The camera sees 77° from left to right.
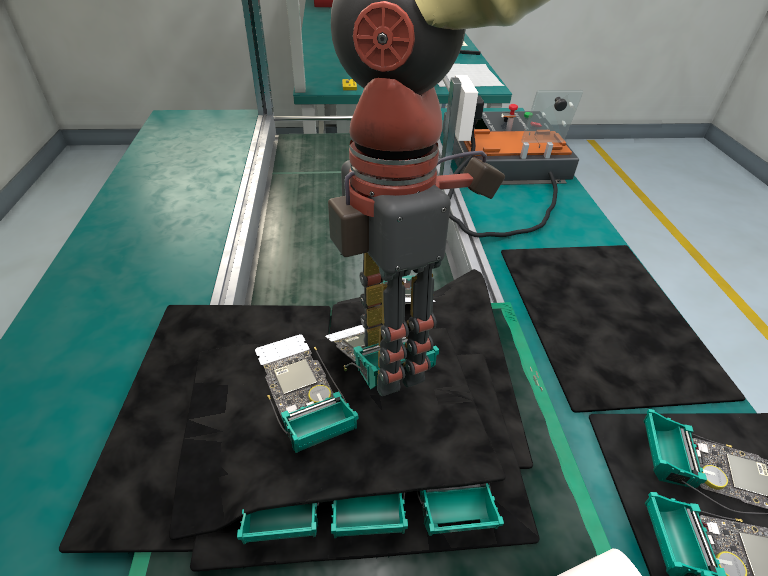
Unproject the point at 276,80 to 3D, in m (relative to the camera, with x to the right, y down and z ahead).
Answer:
(-0.571, -1.102, 2.549)

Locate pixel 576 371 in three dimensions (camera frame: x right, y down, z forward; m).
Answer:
(0.255, 0.111, 0.635)

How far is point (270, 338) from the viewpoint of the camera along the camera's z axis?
25.15 inches

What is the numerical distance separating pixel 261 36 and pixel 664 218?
2032 mm

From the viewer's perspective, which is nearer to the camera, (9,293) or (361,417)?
(361,417)

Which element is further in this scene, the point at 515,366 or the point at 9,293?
the point at 9,293

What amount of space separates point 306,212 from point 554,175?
527mm

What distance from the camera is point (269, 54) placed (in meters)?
2.461

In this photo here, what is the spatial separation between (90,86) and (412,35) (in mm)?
2854

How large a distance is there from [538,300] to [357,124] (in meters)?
0.517

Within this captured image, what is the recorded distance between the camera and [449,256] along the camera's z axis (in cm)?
90.2

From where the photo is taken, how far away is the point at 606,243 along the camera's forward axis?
2.819 feet

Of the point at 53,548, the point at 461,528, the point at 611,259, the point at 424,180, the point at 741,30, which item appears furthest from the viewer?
the point at 741,30

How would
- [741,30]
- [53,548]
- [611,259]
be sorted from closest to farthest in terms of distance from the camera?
1. [53,548]
2. [611,259]
3. [741,30]

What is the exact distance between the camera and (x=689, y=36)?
8.491ft

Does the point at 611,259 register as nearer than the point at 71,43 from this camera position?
Yes

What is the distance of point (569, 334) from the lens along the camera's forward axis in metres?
0.684

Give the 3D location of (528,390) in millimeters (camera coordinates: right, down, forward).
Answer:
(179, 127, 595)

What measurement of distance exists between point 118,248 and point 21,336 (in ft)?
0.677

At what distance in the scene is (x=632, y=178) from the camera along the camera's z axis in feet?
8.467

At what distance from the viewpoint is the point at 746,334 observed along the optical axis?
1743 millimetres

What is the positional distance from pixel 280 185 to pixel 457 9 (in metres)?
0.865

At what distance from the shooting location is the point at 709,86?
9.144 ft
